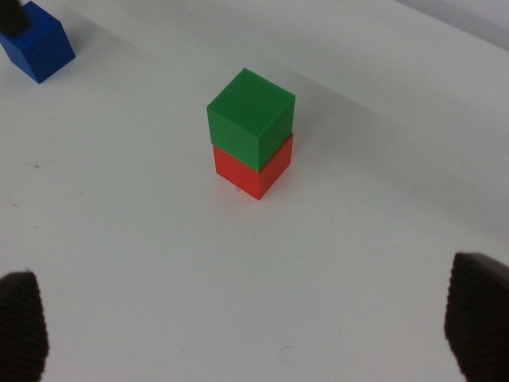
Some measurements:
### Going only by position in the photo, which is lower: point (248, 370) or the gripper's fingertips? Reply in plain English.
Point (248, 370) is lower in the photo.

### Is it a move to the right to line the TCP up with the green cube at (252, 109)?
Yes.

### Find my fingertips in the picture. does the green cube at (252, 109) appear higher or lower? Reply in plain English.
The green cube at (252, 109) is higher in the picture.

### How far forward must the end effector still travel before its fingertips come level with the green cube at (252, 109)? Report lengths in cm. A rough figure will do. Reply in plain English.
Ignoring sideways offset, the green cube at (252, 109) is ahead of the fingertips along the approach axis by 29cm.

